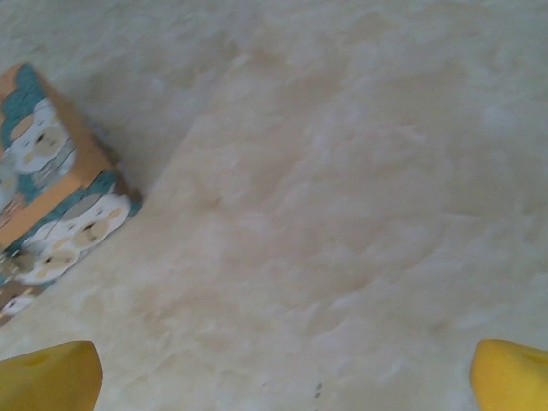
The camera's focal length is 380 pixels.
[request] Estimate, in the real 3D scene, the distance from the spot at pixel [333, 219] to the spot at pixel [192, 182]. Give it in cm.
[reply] About 11 centimeters.
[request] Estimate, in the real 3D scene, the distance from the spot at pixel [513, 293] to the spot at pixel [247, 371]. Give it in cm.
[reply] About 16 centimeters.
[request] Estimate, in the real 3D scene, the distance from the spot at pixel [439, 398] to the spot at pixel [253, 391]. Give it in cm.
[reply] About 10 centimeters.
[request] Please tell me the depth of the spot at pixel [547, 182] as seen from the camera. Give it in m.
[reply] Depth: 0.21 meters.
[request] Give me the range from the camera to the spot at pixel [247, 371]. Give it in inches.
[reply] Estimated at 9 inches.
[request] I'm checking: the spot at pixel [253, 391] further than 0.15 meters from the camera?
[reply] yes
